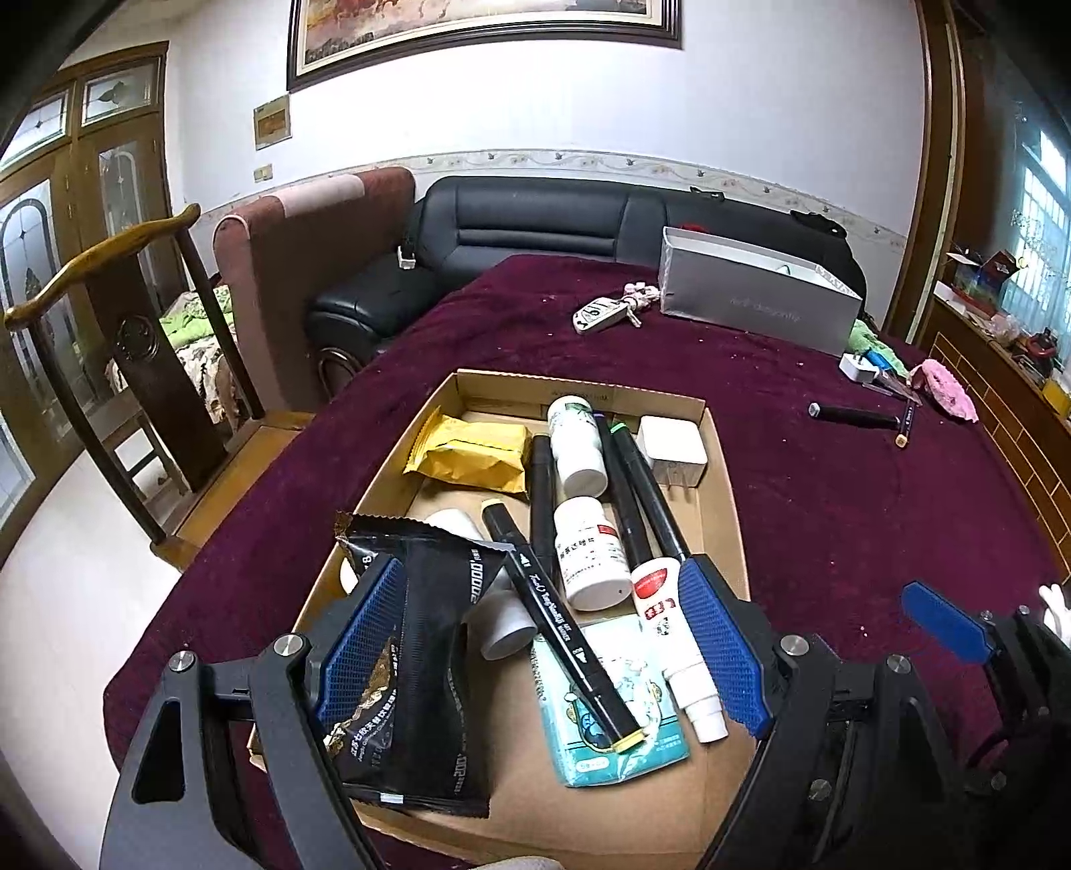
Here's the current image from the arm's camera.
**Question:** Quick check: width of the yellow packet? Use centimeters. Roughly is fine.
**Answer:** 4 centimeters.

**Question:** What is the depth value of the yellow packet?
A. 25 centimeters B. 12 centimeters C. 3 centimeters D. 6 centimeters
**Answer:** A. 25 centimeters

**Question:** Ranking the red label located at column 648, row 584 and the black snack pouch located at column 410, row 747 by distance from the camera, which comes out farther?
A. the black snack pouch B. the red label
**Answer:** B. the red label

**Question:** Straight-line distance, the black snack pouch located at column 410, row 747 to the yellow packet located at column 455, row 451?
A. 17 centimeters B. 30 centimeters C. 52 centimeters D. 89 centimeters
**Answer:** A. 17 centimeters

